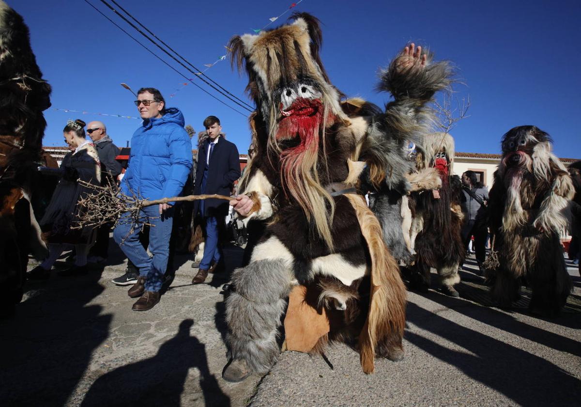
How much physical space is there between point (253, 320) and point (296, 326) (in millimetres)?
412

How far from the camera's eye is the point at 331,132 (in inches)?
90.0

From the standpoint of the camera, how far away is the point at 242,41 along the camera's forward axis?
233 centimetres

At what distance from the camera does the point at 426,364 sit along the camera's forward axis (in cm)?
228

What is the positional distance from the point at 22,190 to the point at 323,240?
8.97 feet

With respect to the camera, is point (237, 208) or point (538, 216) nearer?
point (237, 208)

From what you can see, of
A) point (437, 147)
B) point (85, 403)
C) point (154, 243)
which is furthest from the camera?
point (437, 147)

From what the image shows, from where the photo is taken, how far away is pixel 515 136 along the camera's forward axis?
12.2ft

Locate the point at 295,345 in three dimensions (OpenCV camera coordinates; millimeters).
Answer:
(34, 1037, 2299)

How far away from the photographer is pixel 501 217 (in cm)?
386

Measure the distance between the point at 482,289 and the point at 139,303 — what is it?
468 centimetres

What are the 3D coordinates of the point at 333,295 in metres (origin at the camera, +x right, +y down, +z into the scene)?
(0.29, 0.61, 2.11)

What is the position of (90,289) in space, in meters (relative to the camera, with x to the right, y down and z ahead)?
(-2.31, 0.99, 3.64)

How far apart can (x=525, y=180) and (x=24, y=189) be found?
5094 millimetres

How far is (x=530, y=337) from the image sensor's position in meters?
2.84

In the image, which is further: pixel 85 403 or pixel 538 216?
pixel 538 216

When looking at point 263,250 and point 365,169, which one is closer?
point 263,250

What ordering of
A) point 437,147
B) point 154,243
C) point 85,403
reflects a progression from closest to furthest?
point 85,403
point 154,243
point 437,147

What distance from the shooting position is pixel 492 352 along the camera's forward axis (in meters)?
2.52

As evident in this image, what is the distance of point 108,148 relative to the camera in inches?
189

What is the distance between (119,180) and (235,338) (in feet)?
14.1

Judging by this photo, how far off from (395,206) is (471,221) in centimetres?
410

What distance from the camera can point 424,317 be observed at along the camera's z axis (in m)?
3.27
